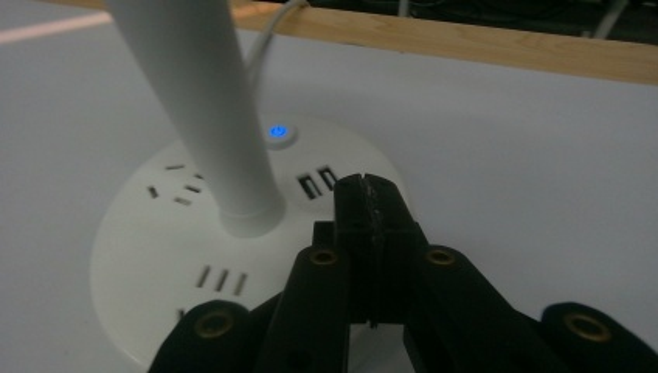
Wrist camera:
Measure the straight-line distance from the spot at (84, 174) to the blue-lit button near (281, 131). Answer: Approximately 11.8 cm.
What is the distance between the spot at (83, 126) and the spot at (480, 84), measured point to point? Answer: Approximately 25.6 cm.
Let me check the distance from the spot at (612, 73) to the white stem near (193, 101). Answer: Approximately 31.6 cm.
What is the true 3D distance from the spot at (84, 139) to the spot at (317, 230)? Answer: Approximately 18.7 cm.
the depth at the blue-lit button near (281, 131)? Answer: Approximately 15.0 cm.
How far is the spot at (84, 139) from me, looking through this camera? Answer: Approximately 20.2 cm.
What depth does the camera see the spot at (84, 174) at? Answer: Approximately 18.3 cm.
